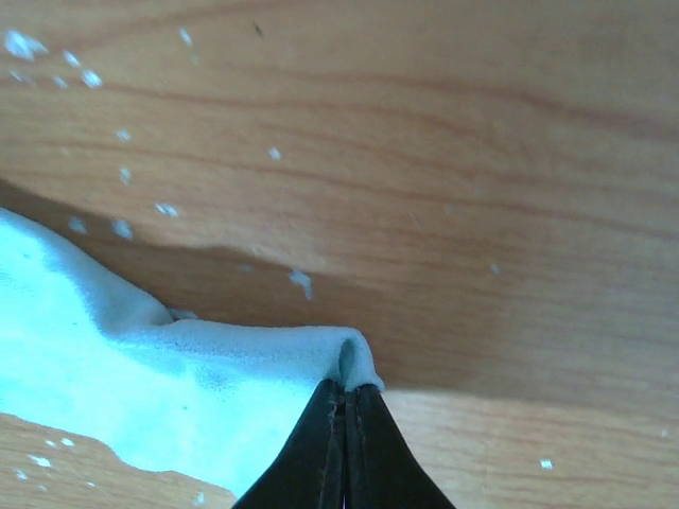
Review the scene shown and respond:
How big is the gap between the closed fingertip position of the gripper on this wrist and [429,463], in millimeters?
33

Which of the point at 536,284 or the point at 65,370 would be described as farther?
the point at 65,370

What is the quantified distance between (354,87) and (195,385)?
0.077m

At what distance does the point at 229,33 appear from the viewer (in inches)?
3.19

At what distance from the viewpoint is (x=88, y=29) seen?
85mm

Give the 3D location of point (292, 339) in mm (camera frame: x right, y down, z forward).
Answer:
(-10, 19, 91)

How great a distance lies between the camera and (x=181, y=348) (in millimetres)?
95

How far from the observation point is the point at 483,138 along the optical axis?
0.261 ft

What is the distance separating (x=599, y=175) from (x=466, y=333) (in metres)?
0.042

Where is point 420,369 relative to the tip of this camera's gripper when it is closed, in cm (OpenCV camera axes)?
(1.8, -0.5, 0.2)

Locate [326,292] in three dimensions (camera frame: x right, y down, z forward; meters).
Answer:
(-0.003, 0.009, 0.096)

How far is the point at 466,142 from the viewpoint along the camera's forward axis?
0.080 meters

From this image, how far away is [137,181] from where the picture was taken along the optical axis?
9.5 centimetres

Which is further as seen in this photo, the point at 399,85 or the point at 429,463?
the point at 429,463

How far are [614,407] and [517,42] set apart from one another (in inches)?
3.20

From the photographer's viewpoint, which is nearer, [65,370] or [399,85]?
[399,85]

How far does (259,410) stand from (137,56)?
8.3 centimetres

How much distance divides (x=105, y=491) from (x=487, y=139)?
0.501 feet

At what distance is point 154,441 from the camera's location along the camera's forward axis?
0.364 feet

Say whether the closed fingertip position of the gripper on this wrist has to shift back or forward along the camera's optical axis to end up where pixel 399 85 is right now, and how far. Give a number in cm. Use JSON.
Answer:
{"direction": "back", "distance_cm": 1.7}

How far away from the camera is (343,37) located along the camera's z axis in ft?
0.255

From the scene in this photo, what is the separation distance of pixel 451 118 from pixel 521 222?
2.5cm

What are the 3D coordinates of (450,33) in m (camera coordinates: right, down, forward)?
(0.020, -0.040, 0.075)

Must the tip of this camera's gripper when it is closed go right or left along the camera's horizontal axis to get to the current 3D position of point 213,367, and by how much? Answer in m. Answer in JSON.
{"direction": "left", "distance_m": 0.031}

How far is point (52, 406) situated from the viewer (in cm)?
11.5
